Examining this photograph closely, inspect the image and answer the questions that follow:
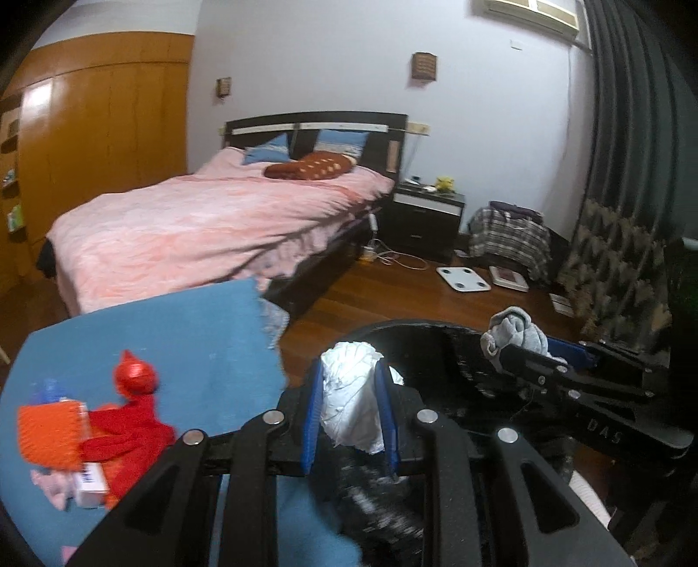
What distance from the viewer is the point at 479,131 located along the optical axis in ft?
4.99

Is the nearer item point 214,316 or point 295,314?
point 214,316

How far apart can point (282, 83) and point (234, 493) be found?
279.6 centimetres

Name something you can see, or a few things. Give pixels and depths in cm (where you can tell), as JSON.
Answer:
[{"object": "small white box", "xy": [90, 484]}, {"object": "blue-covered table", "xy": [196, 332], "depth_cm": 34.9}, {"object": "grey cloth", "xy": [518, 332]}, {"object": "crumpled white paper wad", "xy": [353, 393], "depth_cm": 11.8}, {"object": "black bin", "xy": [436, 336], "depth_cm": 39.6}]

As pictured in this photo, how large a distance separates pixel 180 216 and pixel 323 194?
0.65 metres

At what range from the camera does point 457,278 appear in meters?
1.60

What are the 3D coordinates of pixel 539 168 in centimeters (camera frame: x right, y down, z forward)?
(142.6, -96.4, 144.5)

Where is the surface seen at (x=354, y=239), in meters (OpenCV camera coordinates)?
(0.035, -0.339, 1.530)

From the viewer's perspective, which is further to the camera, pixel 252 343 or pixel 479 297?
pixel 479 297

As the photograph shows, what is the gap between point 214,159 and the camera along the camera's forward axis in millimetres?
2025

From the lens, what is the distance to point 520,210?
1558 millimetres

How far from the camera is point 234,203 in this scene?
0.90 meters

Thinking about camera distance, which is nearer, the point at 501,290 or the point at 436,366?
the point at 436,366

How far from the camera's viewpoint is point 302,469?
0.06m

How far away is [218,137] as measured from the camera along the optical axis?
238.2 cm

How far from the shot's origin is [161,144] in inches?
88.14

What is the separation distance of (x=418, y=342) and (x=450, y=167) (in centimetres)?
183.9

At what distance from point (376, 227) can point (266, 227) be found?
930 mm
